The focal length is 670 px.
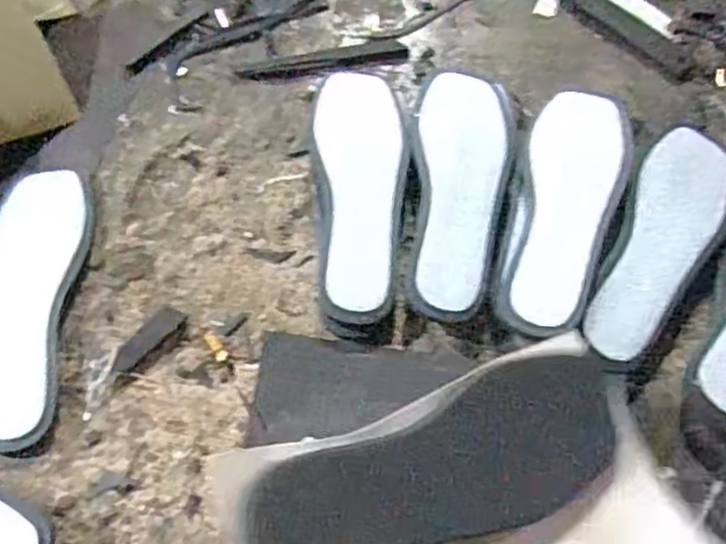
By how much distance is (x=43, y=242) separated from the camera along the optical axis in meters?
0.575

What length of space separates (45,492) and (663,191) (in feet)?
1.857

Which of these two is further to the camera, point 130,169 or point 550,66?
point 550,66

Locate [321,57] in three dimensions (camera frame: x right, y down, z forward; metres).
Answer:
(-0.044, -0.223, 0.699)

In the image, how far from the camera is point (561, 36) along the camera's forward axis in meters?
0.706

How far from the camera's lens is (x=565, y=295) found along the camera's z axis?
1.766 ft

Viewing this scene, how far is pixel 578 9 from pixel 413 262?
1.191 feet

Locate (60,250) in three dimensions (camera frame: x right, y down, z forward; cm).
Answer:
(-26.1, -1.8, 57.4)

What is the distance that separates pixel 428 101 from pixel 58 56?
37.6cm

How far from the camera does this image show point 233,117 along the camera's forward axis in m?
0.663

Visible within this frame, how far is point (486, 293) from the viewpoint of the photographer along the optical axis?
559 mm

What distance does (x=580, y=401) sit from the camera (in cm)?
45.8

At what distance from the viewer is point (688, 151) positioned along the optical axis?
60.4cm

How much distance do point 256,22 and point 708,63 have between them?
18.37 inches

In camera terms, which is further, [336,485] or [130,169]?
[130,169]

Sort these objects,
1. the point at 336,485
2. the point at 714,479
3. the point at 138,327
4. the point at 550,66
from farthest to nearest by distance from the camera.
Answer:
the point at 550,66 → the point at 138,327 → the point at 714,479 → the point at 336,485

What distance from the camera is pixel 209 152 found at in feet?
2.134

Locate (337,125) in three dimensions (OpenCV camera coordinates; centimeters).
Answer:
(-2.3, -13.4, 61.5)

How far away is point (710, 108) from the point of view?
26.59 inches

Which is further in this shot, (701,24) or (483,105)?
(701,24)

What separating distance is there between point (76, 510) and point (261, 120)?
0.387m

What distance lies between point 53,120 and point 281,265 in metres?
0.275

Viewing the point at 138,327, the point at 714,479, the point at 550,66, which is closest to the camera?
the point at 714,479
